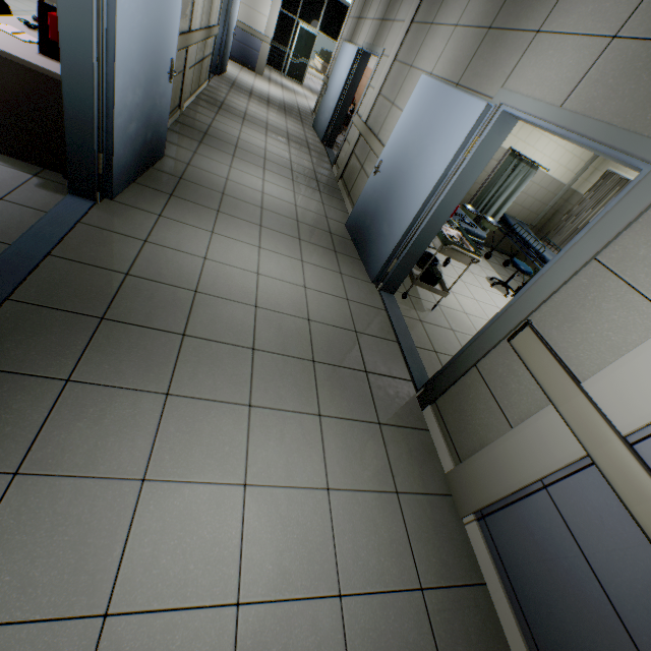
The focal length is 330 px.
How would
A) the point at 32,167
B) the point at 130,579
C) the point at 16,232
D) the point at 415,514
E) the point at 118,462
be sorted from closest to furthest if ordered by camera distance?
the point at 130,579 < the point at 118,462 < the point at 415,514 < the point at 16,232 < the point at 32,167

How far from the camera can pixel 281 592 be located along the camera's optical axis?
4.95 ft

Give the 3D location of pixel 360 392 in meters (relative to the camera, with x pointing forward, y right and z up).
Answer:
(2.64, 0.29, -0.54)

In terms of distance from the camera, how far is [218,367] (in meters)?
2.23

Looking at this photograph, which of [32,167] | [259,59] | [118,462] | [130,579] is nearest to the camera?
[130,579]

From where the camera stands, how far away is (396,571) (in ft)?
5.86

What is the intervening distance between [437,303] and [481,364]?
6.26 feet

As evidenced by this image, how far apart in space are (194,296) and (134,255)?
608 millimetres

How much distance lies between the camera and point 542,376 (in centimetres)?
189

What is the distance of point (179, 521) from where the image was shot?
1537 mm

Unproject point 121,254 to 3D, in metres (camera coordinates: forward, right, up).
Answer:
(2.60, -1.63, 0.57)

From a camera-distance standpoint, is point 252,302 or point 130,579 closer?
point 130,579

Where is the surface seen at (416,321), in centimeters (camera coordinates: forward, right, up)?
(386, 108, 4)

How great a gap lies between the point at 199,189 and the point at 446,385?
138 inches

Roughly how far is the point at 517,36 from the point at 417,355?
294cm

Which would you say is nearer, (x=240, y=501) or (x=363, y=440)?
(x=240, y=501)

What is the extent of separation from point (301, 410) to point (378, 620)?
117 centimetres

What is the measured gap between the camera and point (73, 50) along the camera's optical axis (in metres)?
2.21

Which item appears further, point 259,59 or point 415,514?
point 259,59

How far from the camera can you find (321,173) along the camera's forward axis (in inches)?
257

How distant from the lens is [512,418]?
206 centimetres

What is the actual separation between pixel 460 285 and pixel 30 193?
5371mm

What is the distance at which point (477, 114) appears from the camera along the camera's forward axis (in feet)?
9.49
